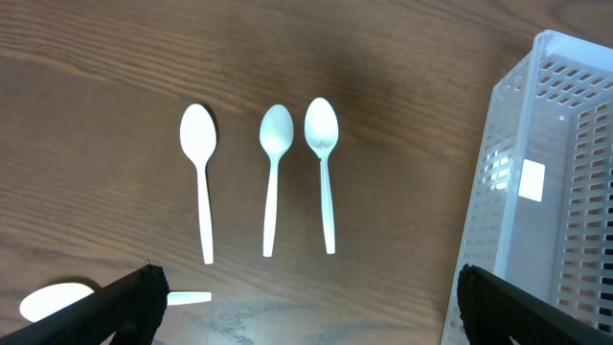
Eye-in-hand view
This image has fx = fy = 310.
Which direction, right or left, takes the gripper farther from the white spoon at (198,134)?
Right
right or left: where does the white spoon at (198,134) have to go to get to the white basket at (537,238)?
Right
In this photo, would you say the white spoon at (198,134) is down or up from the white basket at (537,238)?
Up
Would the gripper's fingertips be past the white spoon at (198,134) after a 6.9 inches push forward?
No
